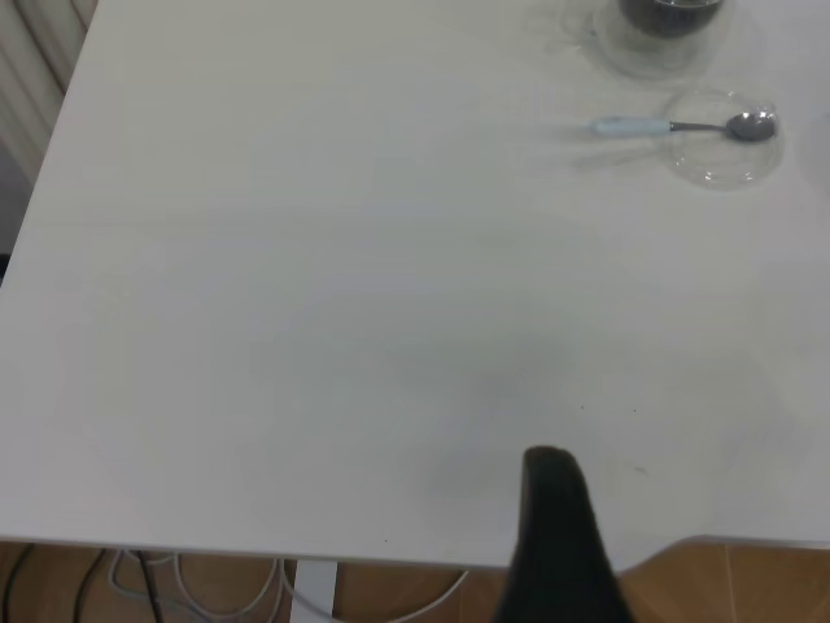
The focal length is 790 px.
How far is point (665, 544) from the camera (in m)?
0.45
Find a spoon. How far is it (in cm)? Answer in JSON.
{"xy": [747, 126], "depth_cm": 56.7}
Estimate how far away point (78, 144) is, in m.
0.57
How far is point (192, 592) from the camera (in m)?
1.08
